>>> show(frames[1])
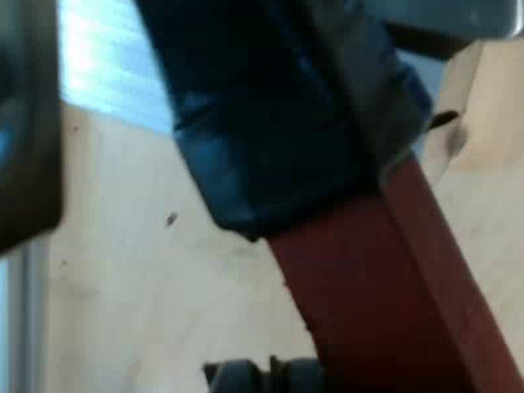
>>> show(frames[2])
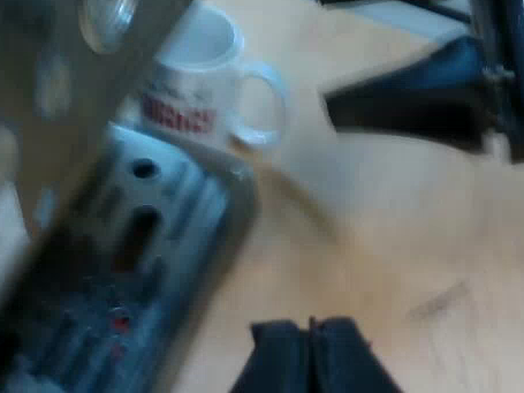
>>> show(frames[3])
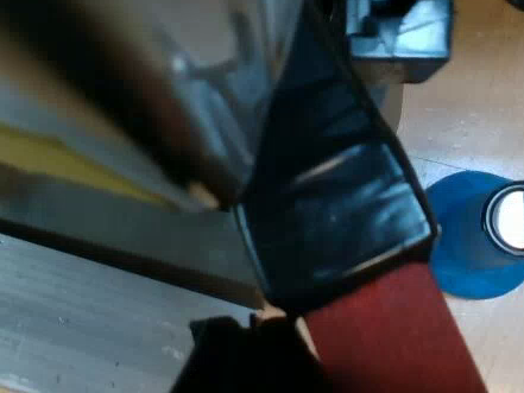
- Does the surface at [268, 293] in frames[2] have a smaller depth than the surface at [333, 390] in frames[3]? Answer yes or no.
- No
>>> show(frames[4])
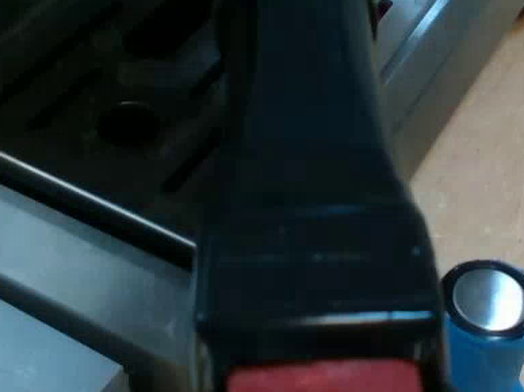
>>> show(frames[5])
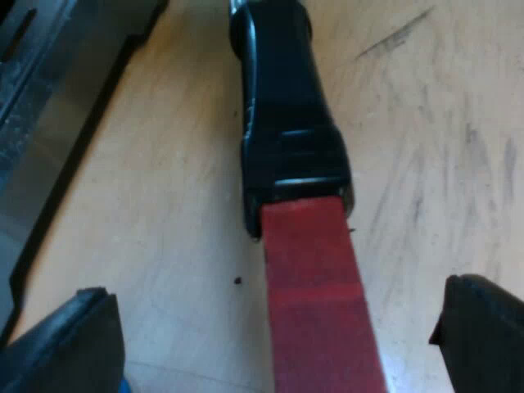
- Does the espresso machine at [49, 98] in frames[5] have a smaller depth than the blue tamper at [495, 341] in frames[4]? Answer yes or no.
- No
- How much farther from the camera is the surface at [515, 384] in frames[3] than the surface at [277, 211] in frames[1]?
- 189 mm
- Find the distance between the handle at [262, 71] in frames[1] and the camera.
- 90 mm
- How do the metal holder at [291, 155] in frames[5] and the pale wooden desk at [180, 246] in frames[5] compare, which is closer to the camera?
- The metal holder
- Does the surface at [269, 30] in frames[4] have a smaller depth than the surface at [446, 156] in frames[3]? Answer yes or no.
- Yes
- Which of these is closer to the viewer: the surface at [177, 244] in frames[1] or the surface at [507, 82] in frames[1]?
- The surface at [507, 82] in frames[1]
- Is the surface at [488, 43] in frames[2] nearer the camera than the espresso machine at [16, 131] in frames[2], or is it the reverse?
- The espresso machine at [16, 131] in frames[2]
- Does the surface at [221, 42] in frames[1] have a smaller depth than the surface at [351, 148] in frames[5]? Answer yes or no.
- Yes
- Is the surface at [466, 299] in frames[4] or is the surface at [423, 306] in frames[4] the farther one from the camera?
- The surface at [466, 299] in frames[4]
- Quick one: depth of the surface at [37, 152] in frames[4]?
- 238 mm
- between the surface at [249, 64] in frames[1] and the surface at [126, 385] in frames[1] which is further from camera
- The surface at [126, 385] in frames[1]
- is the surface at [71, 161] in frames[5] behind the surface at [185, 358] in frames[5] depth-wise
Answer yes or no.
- Yes
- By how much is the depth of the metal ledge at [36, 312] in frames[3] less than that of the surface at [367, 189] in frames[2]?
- 330 mm
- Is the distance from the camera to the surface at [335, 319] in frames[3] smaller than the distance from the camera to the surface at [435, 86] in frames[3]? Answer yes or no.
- Yes
